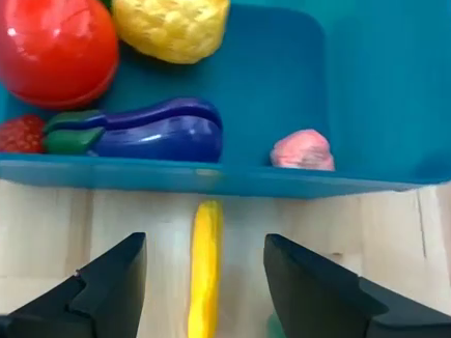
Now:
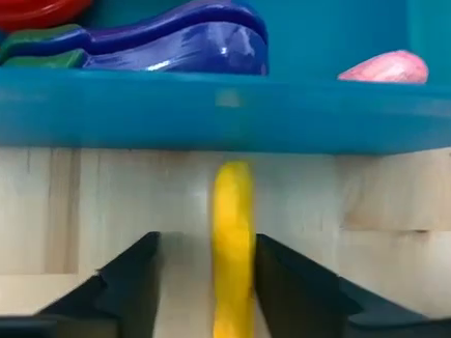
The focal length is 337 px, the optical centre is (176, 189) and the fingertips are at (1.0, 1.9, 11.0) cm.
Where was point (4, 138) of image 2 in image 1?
[41, 182]
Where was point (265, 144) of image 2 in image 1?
[226, 191]
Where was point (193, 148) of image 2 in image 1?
[179, 192]
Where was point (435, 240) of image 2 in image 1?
[347, 260]
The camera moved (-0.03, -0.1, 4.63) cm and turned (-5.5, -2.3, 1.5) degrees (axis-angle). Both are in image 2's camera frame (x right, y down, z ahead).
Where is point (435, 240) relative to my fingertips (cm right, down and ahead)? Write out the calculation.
In image 1: (347, 260)
Lens distortion: small
Without the rotation = (347, 260) rotated by (5.5, 2.3, -1.5) degrees = (363, 223)
Shift in x = 363 - 435 = -72 px
Pixels from centre = 363 - 176 = 187 px
Depth = (focal length * move right - pixels from centre * move ahead) / shift = (337 * (-0.03) - 187 * 4.63) / (-72) = (-10.11 - 865.81) / (-72) = -875.92 / (-72) = 12.2 cm
Right of the camera = (x - centre x) * depth / focal length = (435 - 176) * 12.2 / 337 = 9.4 cm
Down from the camera = (y - centre y) * depth / focal length = (240 - 189) * 12.2 / 337 = 1.8 cm
Offset = (right, down, depth) - fingertips = (9.4, 1.8, 12.2) - (1.0, 1.9, 11.0) = (8.4, -0.1, 1.2) cm
Between the fingers? no
